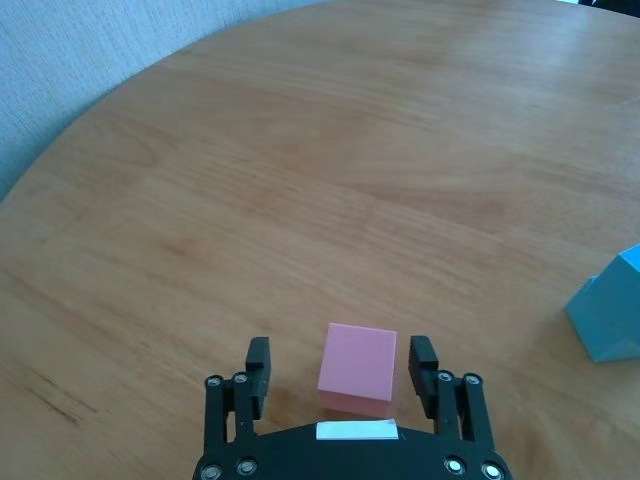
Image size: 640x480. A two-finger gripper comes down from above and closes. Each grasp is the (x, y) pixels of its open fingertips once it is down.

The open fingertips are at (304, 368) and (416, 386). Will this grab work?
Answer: Yes

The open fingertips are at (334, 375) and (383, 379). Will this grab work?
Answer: No

